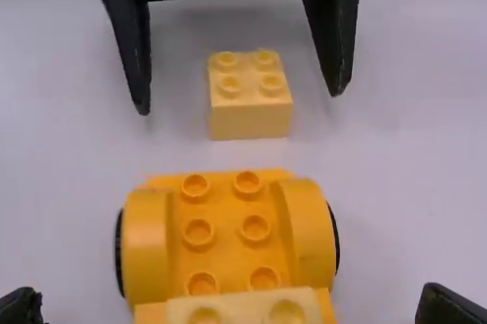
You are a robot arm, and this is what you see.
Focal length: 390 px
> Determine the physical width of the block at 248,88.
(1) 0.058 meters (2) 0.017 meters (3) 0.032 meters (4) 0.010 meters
3
